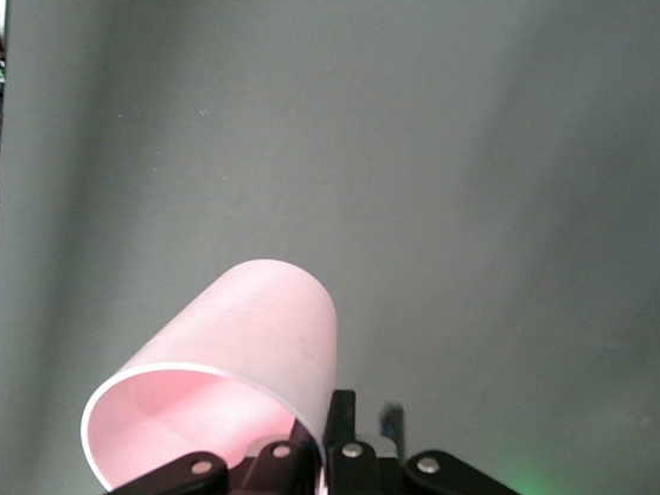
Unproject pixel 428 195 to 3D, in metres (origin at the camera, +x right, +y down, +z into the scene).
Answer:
(0.118, -0.062, 0.548)

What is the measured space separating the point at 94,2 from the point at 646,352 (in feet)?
2.583

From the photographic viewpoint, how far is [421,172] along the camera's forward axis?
0.540 m

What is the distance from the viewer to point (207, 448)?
163mm

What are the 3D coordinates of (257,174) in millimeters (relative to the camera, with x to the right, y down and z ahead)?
(-87, -89, 566)

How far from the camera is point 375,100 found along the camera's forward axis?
518mm

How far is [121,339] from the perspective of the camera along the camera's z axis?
686 millimetres

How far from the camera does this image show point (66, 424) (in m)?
0.767

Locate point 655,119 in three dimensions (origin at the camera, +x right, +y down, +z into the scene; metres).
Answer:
(0.353, -0.139, 0.481)

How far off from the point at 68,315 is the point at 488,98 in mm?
645

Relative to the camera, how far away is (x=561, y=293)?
56.8 centimetres

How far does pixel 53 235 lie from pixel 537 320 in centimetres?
65.6

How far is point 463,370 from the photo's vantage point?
62.0cm

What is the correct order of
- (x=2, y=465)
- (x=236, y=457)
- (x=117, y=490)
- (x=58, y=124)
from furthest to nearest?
(x=2, y=465)
(x=58, y=124)
(x=236, y=457)
(x=117, y=490)

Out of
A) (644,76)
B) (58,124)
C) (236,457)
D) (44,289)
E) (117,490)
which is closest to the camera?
(117,490)

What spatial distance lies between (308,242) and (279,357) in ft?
1.522

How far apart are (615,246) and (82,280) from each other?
2.317 ft

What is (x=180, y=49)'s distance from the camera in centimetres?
52.6

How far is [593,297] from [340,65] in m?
0.420

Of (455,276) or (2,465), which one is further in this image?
(2,465)

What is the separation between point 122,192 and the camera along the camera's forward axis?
599 millimetres

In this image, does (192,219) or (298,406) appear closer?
(298,406)

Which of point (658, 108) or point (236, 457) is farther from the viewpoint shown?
point (658, 108)
